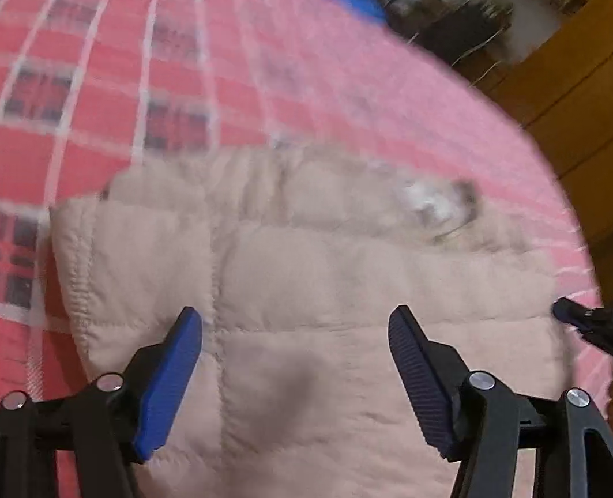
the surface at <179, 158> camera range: 17.5 centimeters
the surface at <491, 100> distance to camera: 175.6 centimeters
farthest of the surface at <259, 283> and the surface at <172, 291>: the surface at <259, 283>
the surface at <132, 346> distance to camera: 10.9 centimeters
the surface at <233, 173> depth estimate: 19.1 centimeters
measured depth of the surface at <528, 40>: 198.2 centimeters
